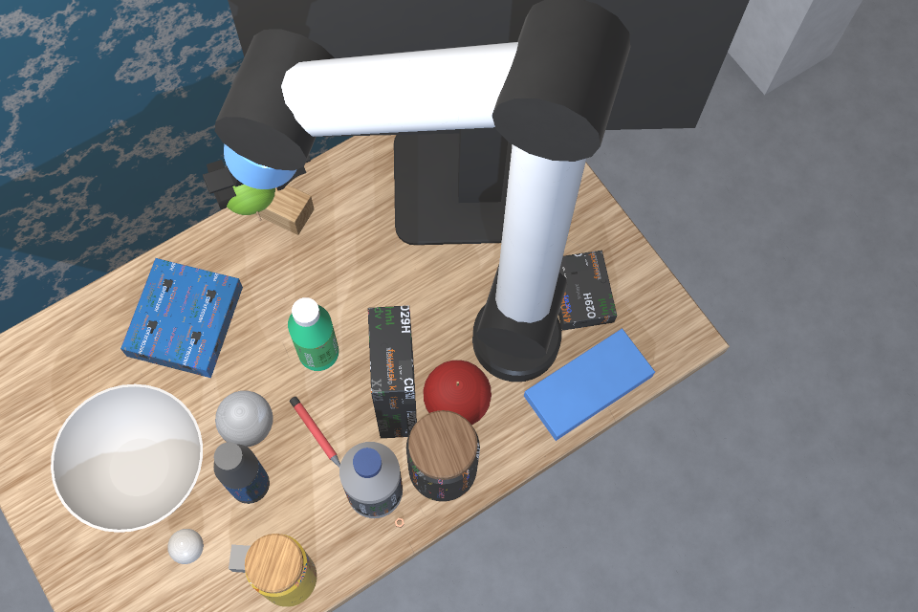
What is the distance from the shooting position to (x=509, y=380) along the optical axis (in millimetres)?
1368

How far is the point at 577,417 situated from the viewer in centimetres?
133.9

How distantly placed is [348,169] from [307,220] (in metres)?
0.090

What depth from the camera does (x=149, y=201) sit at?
1.872 m

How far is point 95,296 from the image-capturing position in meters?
1.407

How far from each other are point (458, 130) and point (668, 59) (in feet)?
0.867

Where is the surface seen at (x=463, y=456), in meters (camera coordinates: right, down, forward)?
(0.005, 0.163, 1.215)

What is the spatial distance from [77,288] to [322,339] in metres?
0.859

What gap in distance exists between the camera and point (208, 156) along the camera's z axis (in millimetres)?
1863

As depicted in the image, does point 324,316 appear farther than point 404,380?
Yes

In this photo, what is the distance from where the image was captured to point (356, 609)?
7.040 feet

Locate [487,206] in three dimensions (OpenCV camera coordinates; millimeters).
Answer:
(36, -129, 1449)

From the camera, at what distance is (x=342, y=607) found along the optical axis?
214.7cm

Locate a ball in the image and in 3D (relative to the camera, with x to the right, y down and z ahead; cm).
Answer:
[244,418], at (-24.6, 12.9, 128.8)

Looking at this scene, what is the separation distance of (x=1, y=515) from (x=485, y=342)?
1.344 meters

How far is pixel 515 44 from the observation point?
0.837m

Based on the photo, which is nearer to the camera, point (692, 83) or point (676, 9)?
point (676, 9)

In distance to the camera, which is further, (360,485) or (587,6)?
(360,485)
